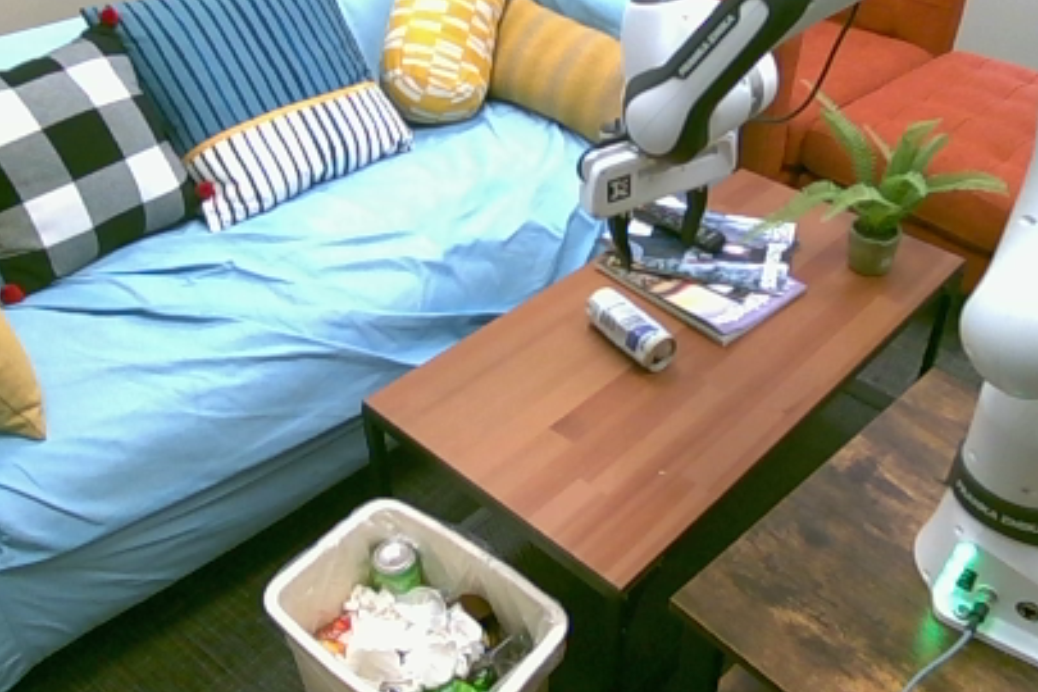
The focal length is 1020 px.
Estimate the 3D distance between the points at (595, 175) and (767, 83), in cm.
21.9
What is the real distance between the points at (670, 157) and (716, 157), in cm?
23.0
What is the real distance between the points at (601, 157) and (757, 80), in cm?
20.6
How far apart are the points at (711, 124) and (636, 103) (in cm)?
7.5
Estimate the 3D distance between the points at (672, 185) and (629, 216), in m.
0.063
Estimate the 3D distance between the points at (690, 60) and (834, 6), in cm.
13.5
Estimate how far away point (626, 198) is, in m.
1.183
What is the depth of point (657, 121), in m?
0.979
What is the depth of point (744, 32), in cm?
88.6
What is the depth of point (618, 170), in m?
1.154
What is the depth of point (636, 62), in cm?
108.0
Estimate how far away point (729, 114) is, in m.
1.009
